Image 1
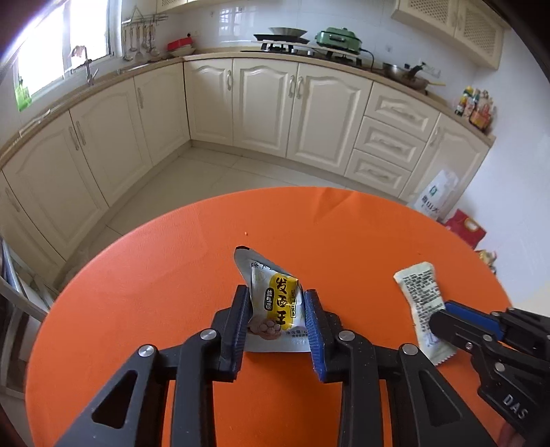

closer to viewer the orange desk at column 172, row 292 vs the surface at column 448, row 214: the orange desk at column 172, row 292
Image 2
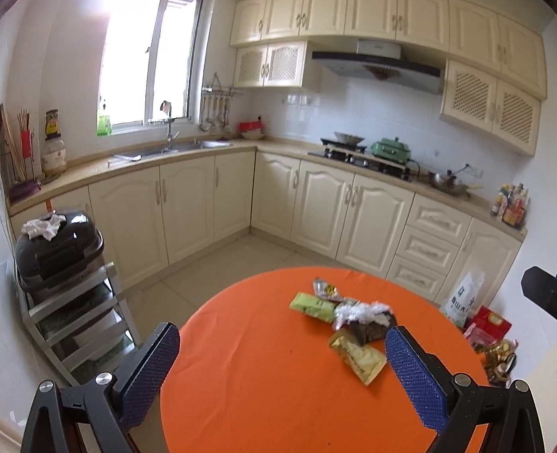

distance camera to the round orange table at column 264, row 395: 0.252 metres
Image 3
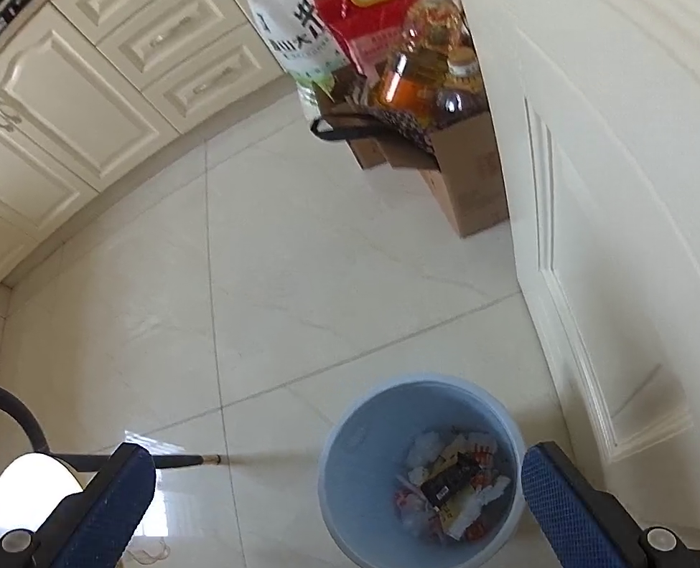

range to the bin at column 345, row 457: 0.522 metres
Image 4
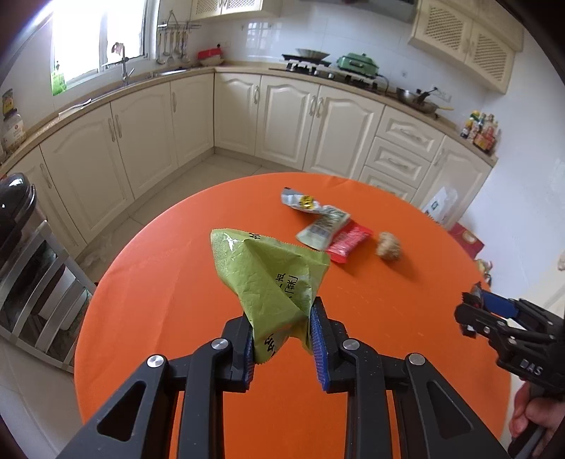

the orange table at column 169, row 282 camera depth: 0.197 metres
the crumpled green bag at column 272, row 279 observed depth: 0.101 metres
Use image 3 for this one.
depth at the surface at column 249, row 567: 0.712 metres
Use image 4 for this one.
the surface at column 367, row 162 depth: 1.279 metres
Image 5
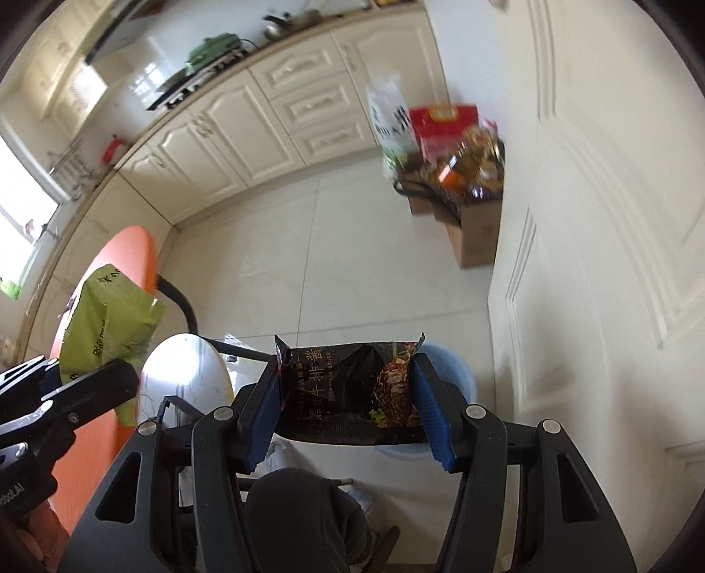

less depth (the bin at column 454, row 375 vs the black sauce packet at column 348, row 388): the black sauce packet
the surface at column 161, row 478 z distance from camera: 0.049 metres
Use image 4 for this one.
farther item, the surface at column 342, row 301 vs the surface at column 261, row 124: the surface at column 261, row 124
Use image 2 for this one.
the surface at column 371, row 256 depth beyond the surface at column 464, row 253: 0.440 metres
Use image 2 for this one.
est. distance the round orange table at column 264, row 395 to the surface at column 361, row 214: 1.620 metres
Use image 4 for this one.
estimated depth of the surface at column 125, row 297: 0.176 metres
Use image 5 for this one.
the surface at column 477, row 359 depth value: 0.711 metres
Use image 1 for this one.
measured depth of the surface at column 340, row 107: 0.930 metres
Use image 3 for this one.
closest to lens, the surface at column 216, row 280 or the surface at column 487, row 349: the surface at column 487, row 349
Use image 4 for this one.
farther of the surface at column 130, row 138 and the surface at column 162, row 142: the surface at column 162, row 142
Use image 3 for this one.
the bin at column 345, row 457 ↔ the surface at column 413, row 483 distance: 0.175 metres
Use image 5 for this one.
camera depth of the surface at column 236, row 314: 1.123 metres
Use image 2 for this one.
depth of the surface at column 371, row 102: 1.898 metres
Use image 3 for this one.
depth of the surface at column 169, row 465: 0.748 metres
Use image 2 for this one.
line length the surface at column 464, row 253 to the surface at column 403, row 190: 0.602 metres
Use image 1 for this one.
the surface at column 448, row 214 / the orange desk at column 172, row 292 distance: 1.180 metres
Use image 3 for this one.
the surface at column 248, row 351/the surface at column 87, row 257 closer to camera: the surface at column 248, row 351
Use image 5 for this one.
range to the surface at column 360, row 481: 0.646 metres
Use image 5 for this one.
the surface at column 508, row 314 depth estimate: 0.518 metres
